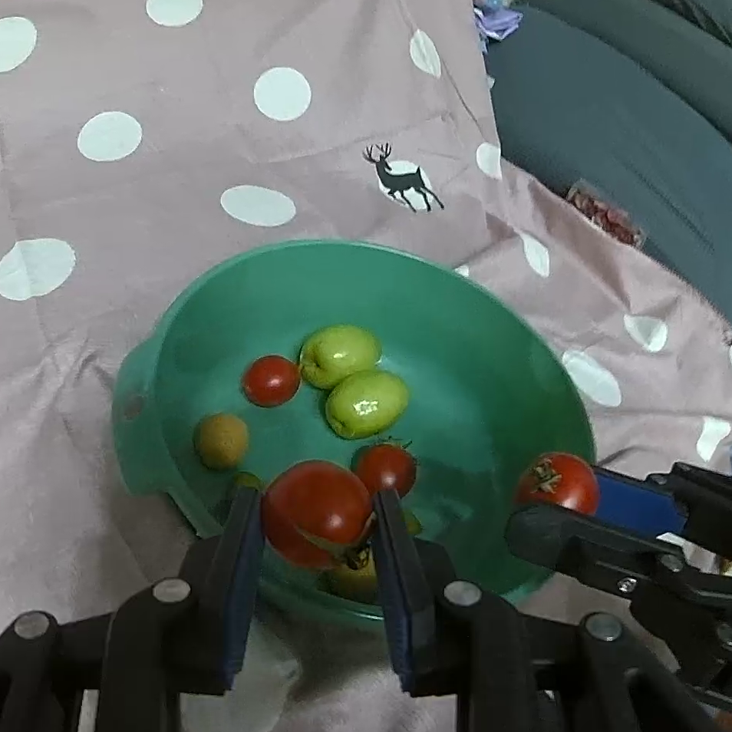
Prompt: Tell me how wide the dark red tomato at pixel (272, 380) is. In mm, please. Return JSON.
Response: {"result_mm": 29}

